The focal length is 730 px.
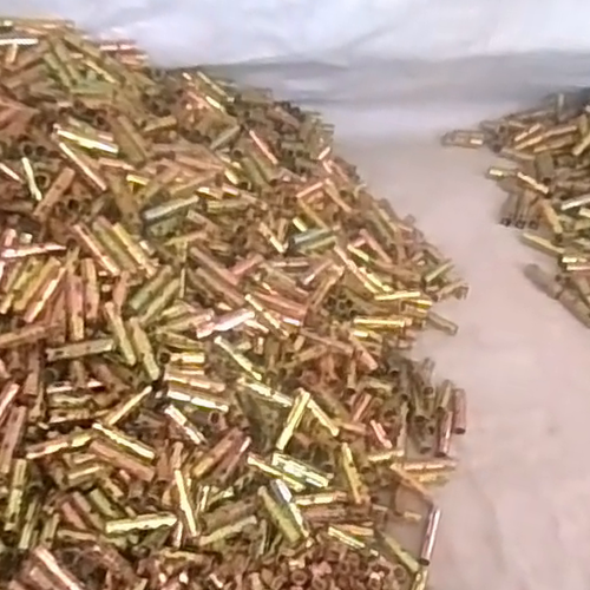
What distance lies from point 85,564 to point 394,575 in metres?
0.180

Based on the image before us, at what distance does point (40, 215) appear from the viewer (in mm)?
455

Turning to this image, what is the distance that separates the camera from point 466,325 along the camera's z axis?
61.7 cm

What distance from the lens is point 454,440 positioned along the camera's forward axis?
518 mm

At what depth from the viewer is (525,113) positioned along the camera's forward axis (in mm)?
830

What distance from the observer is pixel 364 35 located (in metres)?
0.640

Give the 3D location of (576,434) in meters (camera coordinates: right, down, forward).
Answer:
(0.206, 0.103, 0.536)

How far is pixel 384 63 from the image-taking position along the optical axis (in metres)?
0.690

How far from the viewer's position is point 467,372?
0.574 m

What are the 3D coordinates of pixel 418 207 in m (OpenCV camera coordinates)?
(0.121, -0.085, 0.731)

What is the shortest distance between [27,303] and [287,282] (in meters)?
0.169

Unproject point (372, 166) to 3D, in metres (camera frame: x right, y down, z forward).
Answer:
(0.080, -0.131, 0.775)

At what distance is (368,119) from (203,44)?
0.378 metres

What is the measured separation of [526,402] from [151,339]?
293mm

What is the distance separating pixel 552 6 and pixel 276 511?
0.505 metres

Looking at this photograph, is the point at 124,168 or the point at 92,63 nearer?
the point at 124,168

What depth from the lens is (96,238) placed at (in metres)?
0.455

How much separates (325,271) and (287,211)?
0.072m

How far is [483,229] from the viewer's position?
2.330ft
